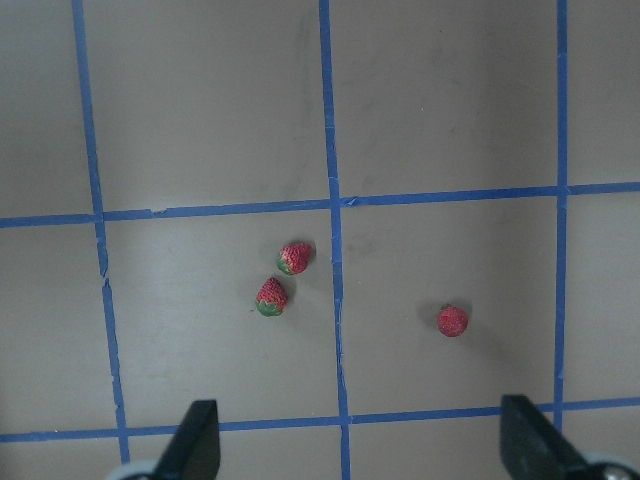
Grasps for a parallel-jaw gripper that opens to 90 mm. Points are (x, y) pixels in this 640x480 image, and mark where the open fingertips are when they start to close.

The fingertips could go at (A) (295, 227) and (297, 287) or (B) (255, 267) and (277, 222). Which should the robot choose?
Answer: A

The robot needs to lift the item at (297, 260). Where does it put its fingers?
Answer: [[269, 251], [317, 263]]

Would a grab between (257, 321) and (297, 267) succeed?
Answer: No

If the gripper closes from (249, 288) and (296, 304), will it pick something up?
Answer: Yes

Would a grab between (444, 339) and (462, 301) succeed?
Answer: Yes

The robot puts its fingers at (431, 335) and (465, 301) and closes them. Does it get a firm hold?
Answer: Yes

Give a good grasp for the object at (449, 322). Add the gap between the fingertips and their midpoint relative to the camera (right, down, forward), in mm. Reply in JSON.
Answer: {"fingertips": [[430, 335], [466, 300]], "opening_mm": 53, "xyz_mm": [133, 80, 489]}

